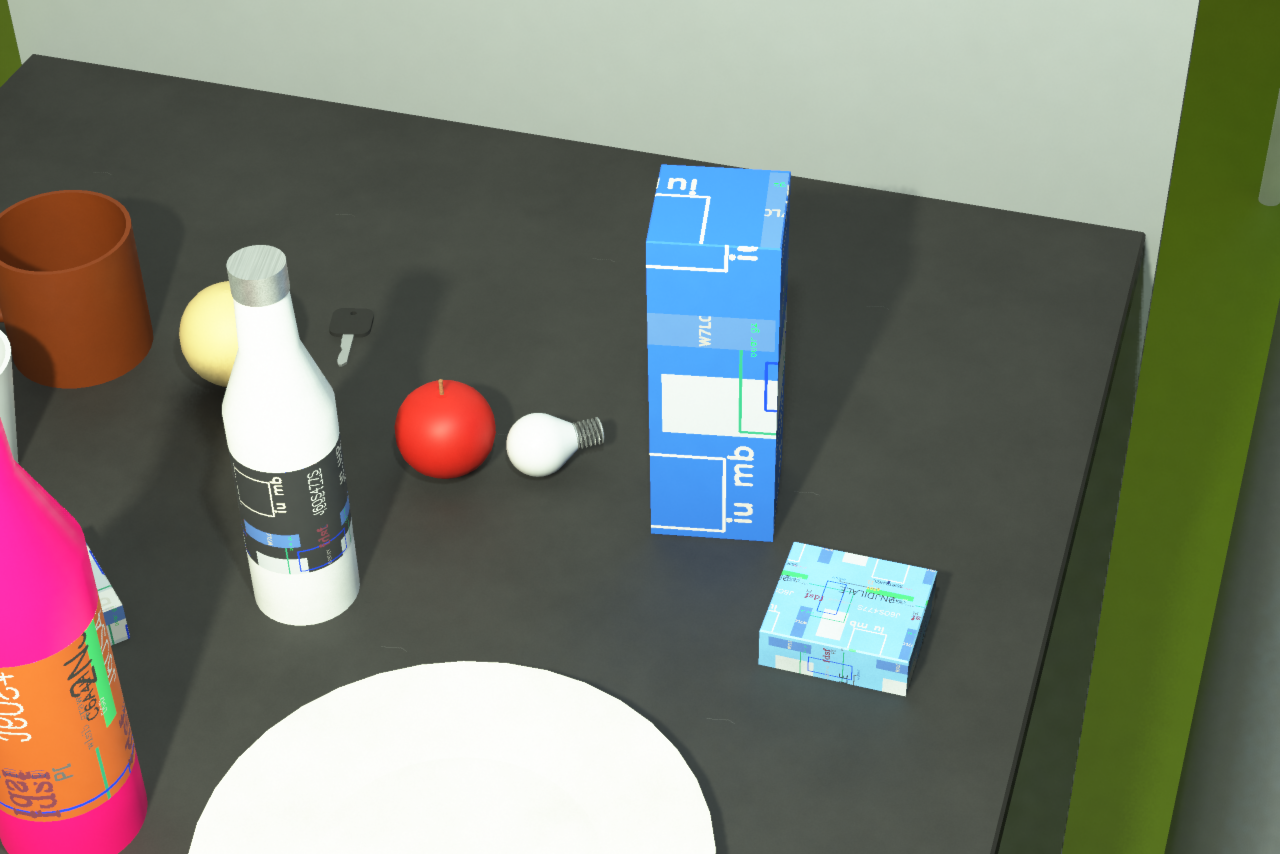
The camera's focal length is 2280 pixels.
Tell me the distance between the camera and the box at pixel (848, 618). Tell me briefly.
About 4.1 ft.
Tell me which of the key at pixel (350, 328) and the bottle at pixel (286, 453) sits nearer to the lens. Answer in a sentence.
The bottle is the nearer one.
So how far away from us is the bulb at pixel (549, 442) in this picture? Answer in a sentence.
The depth is 4.4 ft.
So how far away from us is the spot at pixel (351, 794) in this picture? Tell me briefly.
Roughly 3.9 ft.
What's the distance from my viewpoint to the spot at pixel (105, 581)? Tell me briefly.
Depth: 4.2 ft.
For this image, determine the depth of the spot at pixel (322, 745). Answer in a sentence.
I'd estimate 3.9 ft.
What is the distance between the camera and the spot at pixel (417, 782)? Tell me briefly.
Approximately 3.9 ft.
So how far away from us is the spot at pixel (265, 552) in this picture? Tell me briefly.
Roughly 4.1 ft.
